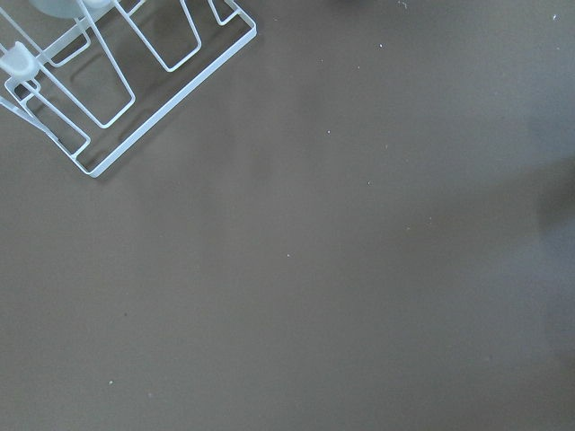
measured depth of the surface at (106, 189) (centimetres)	41.3
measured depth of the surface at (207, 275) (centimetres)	40.4
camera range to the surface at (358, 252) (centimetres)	41.0
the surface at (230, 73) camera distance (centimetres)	43.3
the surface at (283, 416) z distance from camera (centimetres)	38.7
